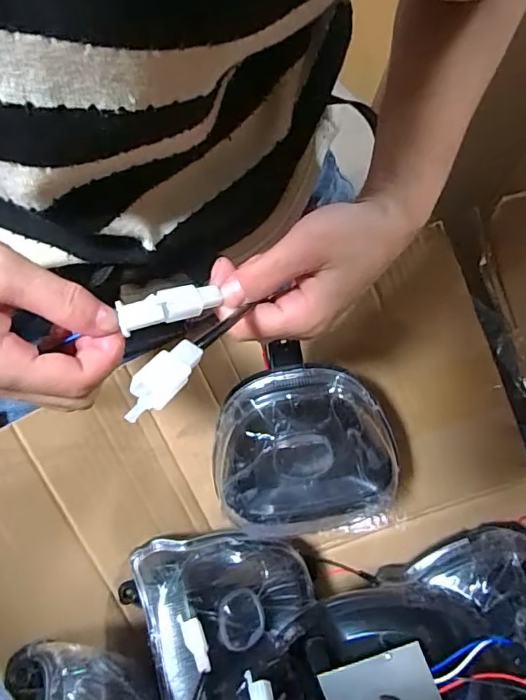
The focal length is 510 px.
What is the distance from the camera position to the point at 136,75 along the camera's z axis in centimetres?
17.6

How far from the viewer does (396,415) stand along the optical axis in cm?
38.9

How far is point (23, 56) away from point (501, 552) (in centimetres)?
40.7

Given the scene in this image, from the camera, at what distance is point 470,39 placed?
25.6 cm

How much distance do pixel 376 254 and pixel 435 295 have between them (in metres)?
0.14

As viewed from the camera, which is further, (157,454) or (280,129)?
(157,454)

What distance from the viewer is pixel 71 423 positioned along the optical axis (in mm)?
358

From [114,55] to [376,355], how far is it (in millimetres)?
267

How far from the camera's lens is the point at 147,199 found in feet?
0.85

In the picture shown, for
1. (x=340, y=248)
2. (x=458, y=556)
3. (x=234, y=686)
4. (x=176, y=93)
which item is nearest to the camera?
(x=176, y=93)

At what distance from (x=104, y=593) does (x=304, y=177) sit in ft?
1.06

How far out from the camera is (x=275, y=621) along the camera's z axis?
0.36 m

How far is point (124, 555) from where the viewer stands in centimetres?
36.7

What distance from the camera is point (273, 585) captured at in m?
0.38

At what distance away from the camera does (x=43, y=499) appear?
1.119ft

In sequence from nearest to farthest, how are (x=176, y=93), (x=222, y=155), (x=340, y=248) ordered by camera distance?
(x=176, y=93), (x=340, y=248), (x=222, y=155)

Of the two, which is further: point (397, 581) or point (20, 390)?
point (397, 581)

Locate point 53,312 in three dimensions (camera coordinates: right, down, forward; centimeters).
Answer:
(-8.6, -1.5, 20.8)

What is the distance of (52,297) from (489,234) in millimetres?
287

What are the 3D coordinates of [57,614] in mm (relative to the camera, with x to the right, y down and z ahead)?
(-137, 177, 332)

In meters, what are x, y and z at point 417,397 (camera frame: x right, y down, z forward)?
(0.119, 0.037, 0.385)

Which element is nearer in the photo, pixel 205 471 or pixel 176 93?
pixel 176 93

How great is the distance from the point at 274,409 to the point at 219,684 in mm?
196
